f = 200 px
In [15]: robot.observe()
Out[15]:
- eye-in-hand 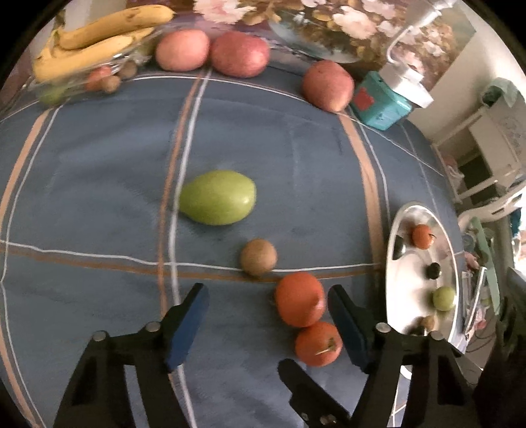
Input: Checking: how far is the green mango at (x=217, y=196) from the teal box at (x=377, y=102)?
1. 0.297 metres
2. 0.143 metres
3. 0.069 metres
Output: 1
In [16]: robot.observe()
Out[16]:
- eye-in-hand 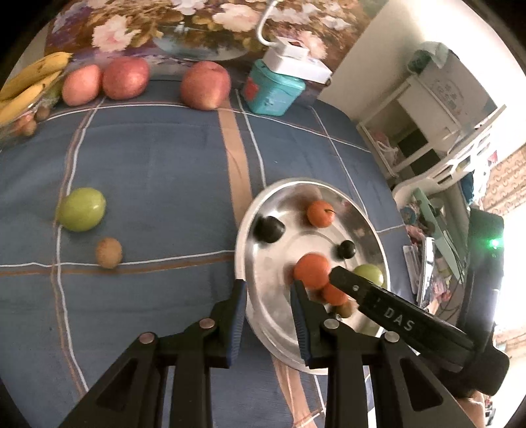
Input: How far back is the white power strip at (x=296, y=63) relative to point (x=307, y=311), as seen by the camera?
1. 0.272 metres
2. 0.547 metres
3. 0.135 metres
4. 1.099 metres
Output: 3
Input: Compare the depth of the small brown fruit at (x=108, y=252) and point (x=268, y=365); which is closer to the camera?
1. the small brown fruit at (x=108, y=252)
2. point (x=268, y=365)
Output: 1
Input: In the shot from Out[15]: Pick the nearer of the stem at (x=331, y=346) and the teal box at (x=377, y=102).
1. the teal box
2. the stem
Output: 2
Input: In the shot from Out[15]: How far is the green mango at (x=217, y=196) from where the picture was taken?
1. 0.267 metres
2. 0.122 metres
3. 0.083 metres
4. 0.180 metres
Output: 2
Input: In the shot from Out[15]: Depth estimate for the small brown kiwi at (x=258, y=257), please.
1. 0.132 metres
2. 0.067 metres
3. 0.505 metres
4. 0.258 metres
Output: 1
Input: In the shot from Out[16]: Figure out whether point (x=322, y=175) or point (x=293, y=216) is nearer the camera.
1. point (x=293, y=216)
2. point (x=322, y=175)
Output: 1
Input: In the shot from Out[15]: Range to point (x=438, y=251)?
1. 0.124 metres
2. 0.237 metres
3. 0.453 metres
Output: 2
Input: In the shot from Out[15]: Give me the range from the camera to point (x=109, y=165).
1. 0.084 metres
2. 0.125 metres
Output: 2
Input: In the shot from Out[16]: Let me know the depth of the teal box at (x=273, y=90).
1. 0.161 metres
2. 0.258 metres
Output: 2
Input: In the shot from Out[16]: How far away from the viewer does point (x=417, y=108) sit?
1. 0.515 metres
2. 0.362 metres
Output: 2
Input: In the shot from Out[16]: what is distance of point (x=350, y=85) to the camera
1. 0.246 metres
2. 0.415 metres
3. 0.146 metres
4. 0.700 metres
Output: 2
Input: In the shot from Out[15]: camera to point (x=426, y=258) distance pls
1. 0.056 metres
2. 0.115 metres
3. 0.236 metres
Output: 3
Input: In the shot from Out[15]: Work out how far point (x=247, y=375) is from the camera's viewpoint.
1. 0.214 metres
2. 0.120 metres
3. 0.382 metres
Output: 2
